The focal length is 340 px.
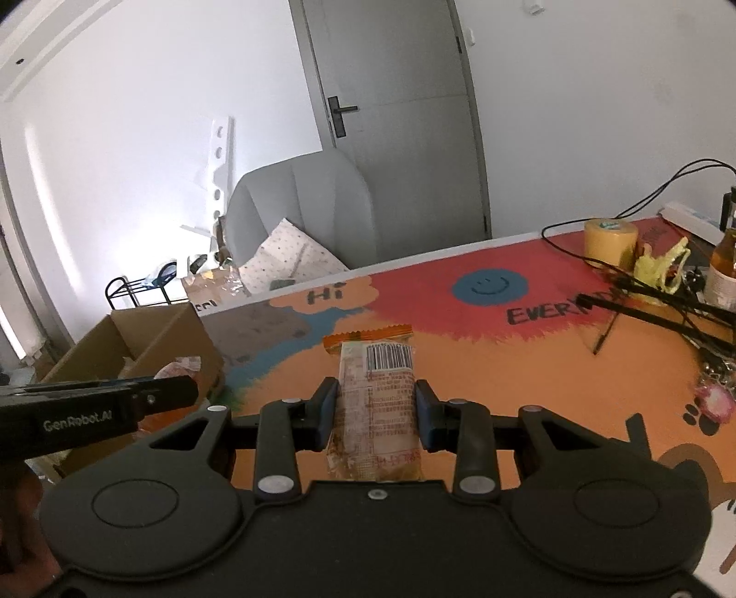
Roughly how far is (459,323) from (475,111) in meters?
1.757

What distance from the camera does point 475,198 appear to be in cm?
192.0

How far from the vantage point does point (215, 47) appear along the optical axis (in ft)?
4.431

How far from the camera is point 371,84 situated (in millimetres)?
1564

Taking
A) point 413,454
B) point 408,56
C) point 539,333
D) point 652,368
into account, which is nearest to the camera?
point 413,454

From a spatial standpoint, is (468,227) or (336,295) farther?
(468,227)

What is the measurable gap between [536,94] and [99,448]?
1.481 m

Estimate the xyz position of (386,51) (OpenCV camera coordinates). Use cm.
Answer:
(4.9, -134.5, 147.8)

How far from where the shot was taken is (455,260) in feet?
1.613

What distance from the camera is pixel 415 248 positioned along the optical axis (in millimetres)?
2050

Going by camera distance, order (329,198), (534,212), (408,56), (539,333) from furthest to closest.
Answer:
(408,56) > (534,212) > (329,198) > (539,333)

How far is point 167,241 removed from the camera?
1.842 m

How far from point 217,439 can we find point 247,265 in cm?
98.6

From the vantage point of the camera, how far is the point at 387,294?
1.459 feet

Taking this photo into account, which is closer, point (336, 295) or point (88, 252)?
point (336, 295)

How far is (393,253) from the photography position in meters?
2.053

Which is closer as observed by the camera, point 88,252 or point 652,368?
point 652,368

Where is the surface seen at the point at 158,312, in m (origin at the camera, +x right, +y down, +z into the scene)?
(-0.225, 0.008, 0.304)

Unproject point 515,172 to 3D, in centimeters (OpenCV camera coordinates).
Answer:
(65.1, -61.9, 145.2)

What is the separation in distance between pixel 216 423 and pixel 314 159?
1.074 metres

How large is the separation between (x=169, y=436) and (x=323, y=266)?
3.160ft

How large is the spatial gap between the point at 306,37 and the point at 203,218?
3.920 ft

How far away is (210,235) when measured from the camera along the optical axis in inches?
64.77
